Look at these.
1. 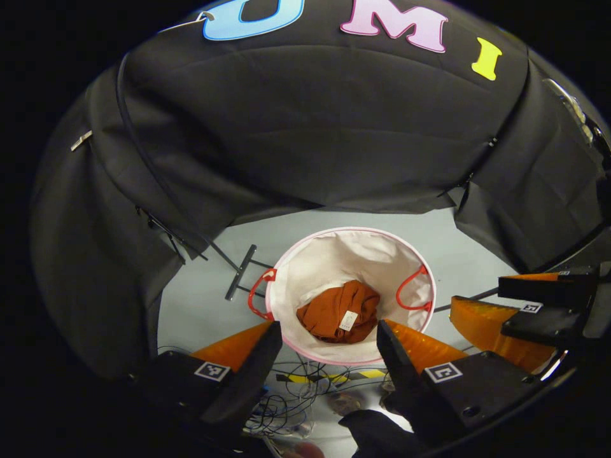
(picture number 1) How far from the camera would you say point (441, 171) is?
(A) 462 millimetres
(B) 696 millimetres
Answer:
(B)
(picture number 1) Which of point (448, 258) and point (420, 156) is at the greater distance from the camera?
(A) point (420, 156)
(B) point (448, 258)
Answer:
(B)
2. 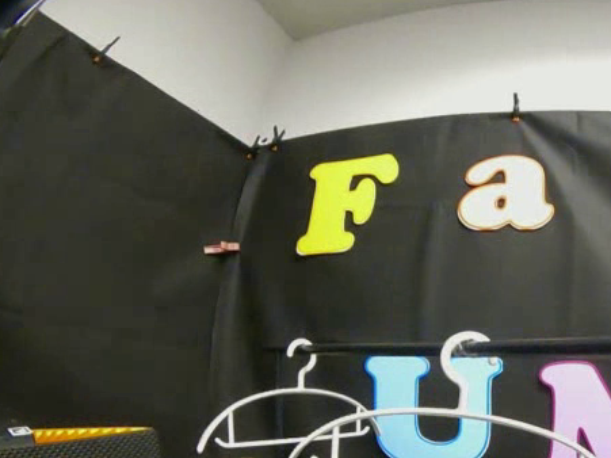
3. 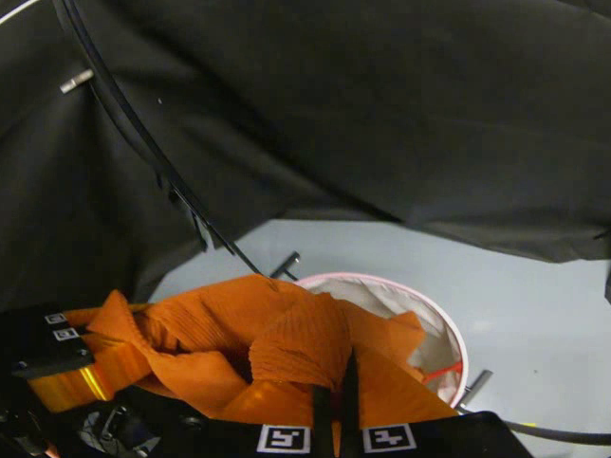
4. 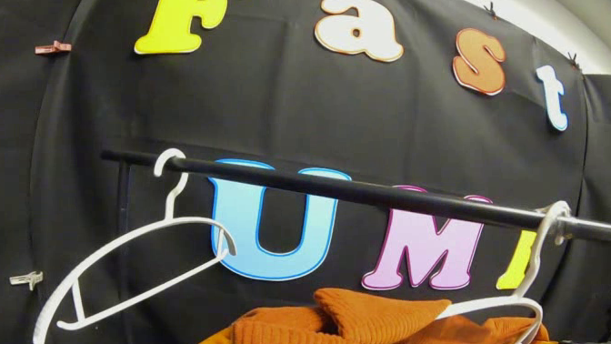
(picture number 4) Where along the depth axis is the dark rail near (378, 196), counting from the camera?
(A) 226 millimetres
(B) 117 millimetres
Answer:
(A)
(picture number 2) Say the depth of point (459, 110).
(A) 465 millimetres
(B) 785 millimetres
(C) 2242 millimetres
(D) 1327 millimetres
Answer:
(D)
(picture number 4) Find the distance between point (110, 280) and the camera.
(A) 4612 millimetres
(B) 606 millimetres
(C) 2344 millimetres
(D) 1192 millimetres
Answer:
(B)
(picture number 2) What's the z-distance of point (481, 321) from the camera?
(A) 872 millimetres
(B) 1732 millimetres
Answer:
(A)
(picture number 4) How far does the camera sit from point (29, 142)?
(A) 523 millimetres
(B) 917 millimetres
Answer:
(A)
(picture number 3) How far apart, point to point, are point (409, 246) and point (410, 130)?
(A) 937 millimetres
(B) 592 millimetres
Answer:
(B)
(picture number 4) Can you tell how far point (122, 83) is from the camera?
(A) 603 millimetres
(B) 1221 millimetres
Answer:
(A)
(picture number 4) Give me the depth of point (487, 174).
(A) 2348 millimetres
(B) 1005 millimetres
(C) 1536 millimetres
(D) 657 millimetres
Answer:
(D)
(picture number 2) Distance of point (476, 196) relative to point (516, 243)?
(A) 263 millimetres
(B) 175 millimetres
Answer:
(B)
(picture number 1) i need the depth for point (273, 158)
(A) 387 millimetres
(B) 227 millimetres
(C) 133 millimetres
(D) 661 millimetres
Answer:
(D)
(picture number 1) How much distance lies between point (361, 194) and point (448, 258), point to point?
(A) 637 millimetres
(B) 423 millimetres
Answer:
(A)
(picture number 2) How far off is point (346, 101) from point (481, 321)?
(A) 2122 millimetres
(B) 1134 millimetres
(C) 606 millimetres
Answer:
(B)
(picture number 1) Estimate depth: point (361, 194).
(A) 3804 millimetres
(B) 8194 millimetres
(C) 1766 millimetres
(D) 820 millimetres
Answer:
(D)
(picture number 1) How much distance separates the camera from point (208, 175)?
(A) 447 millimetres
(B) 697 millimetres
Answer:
(B)
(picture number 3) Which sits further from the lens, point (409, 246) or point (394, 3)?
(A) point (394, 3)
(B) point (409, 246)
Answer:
(B)
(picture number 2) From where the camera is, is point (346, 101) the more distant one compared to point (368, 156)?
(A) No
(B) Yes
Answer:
(B)
